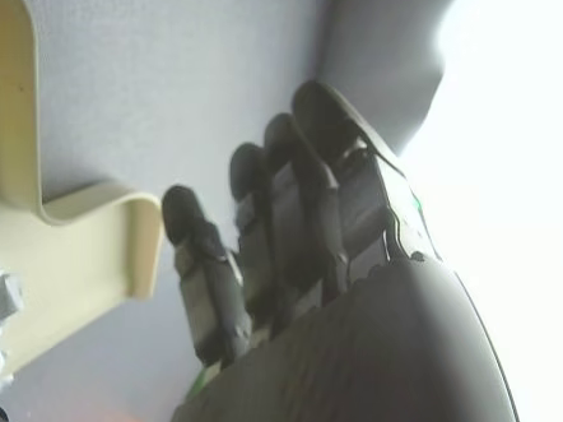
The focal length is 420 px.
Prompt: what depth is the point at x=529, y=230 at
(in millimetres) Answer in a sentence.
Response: The camera sees the point at x=529, y=230 at a depth of 377 mm.

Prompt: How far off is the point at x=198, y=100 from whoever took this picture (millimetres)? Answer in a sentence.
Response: Along the camera's viewing axis, the point at x=198, y=100 is 251 mm out.

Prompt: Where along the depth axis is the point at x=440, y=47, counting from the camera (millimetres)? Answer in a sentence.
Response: In this image, the depth of the point at x=440, y=47 is roughly 323 mm.

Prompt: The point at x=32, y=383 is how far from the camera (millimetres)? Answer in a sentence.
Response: The scene depth at the point at x=32, y=383 is 228 mm.

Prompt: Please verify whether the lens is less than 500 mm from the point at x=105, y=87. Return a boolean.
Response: True

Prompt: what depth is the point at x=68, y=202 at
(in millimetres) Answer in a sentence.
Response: The point at x=68, y=202 is at a depth of 190 mm.

